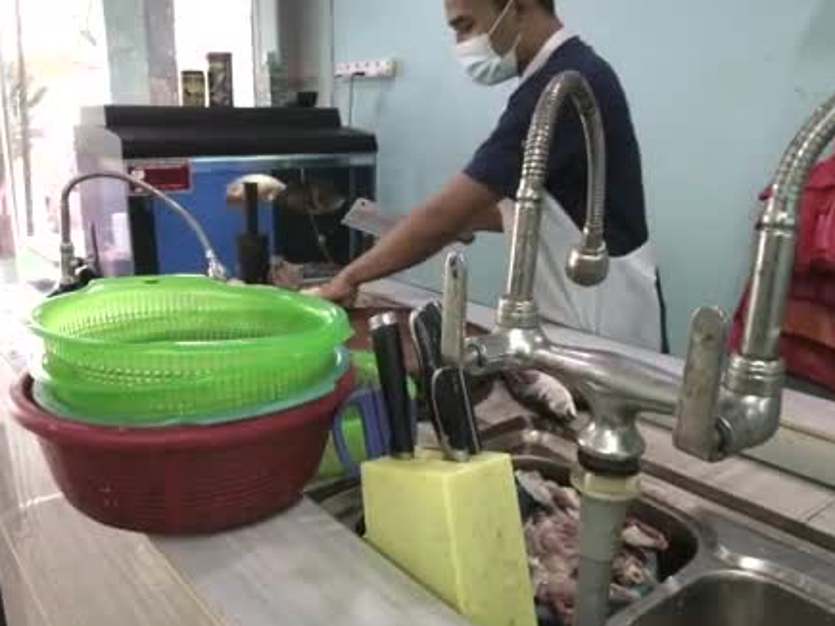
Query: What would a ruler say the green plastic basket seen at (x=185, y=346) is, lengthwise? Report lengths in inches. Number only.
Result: 10.9
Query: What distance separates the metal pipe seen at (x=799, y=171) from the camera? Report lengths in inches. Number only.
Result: 23.1
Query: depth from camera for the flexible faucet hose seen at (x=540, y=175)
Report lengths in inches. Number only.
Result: 29.7
